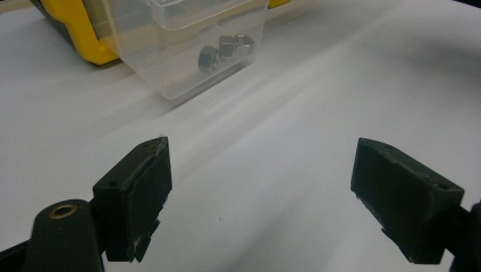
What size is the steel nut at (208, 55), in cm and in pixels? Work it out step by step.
Real size ≈ 2.4 cm
Opposite edges: (208, 45), (208, 73)
Size in the image = 73 - 45 = 28 px
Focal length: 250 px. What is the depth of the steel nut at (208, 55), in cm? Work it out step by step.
Depth = focal length × real size / size in the image = 250 × 2.4 / 28 = 21.4 cm
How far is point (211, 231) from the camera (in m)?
0.160
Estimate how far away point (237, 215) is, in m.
0.169
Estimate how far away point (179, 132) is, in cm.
21.0
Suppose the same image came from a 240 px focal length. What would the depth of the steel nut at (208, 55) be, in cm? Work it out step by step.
Depth = focal length × real size / size in the image = 240 × 2.4 / 28 = 20.6 cm
